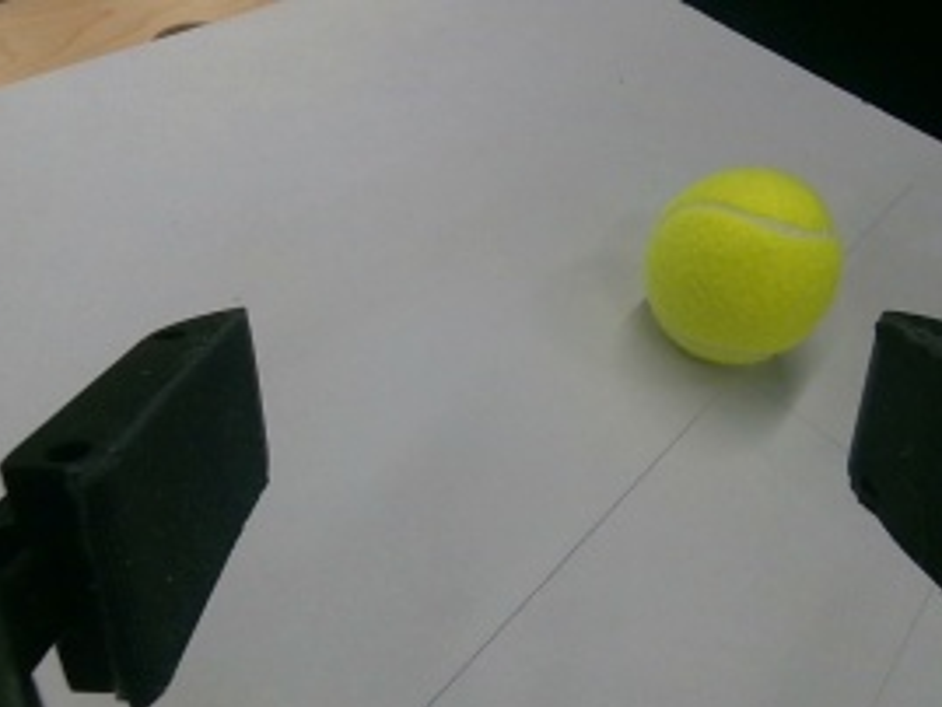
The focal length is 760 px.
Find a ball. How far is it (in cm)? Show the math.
Location: (740, 264)
Endpoints: (646, 266), (842, 266)
Apparent size = 842 - 646 = 196 px
Actual size ≈ 6.3 cm
Depth = focal length × actual size / apparent size = 760 × 6.3 / 196 = 24.4 cm
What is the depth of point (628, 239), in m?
0.322
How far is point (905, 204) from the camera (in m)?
0.378
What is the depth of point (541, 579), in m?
0.220
